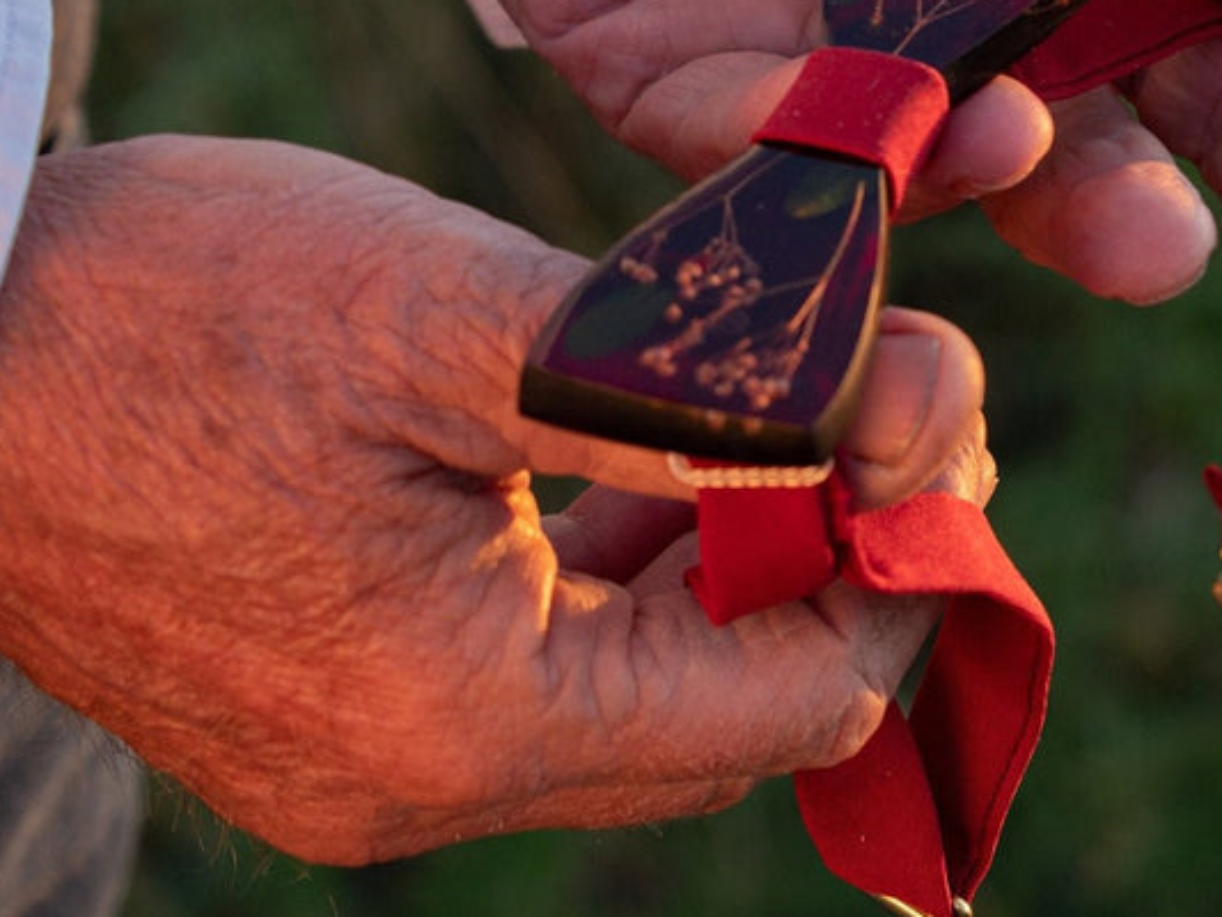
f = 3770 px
- the gold slider hardware located at (746, 473) longest dimension: 0.9 inches
- camera-to-gold slider hardware located at (746, 473) distance: 20.4 inches
